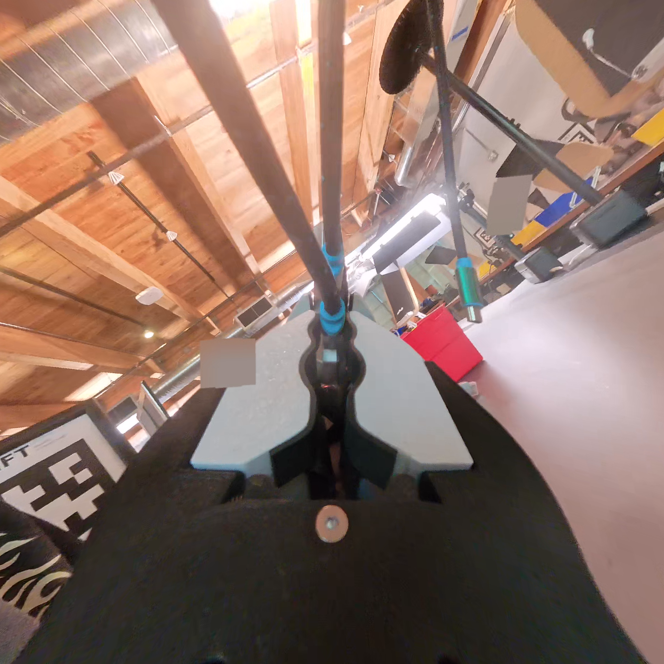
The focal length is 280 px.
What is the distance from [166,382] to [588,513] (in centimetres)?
552.9

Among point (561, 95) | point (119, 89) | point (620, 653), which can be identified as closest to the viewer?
point (620, 653)

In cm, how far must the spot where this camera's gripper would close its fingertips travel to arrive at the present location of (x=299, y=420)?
7.8

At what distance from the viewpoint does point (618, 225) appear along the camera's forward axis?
1.506ft

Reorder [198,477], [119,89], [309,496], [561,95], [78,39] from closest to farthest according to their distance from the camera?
[198,477] → [309,496] → [78,39] → [119,89] → [561,95]

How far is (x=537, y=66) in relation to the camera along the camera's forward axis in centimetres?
356.5

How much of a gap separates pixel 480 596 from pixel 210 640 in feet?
0.128

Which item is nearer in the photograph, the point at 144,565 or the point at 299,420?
the point at 144,565

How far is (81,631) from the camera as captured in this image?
0.038 meters

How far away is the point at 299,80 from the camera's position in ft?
8.259

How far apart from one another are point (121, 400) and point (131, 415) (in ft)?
1.509

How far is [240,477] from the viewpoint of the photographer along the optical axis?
62 millimetres

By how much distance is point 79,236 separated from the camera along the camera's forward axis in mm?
2458

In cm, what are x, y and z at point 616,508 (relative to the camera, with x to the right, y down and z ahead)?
(12.2, 7.5, 11.9)

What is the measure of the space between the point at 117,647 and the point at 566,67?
0.633 metres

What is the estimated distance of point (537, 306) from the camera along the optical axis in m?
0.464

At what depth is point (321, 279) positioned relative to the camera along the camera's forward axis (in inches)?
3.85

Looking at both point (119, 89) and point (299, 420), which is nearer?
point (299, 420)

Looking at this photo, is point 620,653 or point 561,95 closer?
point 620,653

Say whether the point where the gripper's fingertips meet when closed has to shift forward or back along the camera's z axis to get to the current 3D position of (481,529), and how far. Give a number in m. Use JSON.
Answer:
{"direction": "back", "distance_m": 0.095}

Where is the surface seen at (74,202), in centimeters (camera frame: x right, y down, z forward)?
(-219.7, -110.7, 237.4)

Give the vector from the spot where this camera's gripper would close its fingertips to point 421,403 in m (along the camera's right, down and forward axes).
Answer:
(0.026, 0.029, -0.065)

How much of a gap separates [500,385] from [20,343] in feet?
13.794

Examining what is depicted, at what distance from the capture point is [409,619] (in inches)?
1.57

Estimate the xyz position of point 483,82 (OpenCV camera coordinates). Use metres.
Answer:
(2.268, -3.728, 4.157)

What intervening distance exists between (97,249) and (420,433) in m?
3.443

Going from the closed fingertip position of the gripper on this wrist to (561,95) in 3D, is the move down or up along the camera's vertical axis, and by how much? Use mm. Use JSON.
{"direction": "up", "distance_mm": 2982}
